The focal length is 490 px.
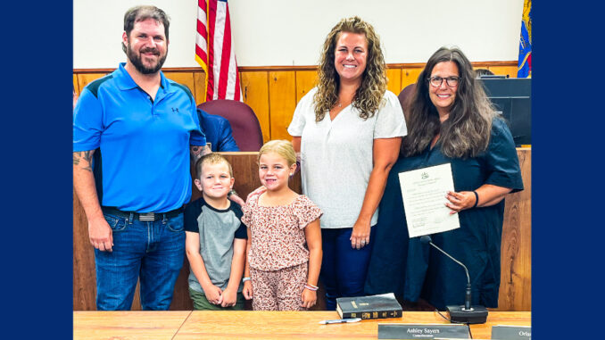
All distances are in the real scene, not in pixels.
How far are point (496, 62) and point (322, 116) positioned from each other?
3183 millimetres

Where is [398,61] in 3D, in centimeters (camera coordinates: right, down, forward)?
(90, -102, 458)

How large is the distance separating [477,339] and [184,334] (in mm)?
823

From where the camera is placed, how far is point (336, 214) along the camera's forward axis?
6.50ft

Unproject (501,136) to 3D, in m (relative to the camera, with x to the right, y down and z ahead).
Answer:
(0.75, -0.12, 1.83)

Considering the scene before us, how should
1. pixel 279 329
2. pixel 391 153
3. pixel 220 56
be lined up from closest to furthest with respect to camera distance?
pixel 279 329 → pixel 391 153 → pixel 220 56

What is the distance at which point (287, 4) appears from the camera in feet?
15.0

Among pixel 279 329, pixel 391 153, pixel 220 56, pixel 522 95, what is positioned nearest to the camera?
pixel 279 329

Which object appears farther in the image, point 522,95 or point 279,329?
point 522,95

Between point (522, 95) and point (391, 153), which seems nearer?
point (391, 153)

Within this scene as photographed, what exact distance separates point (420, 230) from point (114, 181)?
3.89 ft

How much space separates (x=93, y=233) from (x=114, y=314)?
1.36ft

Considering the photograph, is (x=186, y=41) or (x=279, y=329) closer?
(x=279, y=329)

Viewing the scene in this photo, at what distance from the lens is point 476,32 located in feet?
14.9

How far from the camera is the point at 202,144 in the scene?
6.85ft

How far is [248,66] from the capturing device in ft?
15.3

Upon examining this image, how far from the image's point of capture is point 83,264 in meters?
2.25

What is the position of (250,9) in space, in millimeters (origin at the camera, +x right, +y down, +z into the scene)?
(-491, -1511, 4602)

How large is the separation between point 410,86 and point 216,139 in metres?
1.51

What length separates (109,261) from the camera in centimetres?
190

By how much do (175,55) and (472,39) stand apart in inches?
110

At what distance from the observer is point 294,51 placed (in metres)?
4.62

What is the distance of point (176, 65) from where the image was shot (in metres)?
4.68
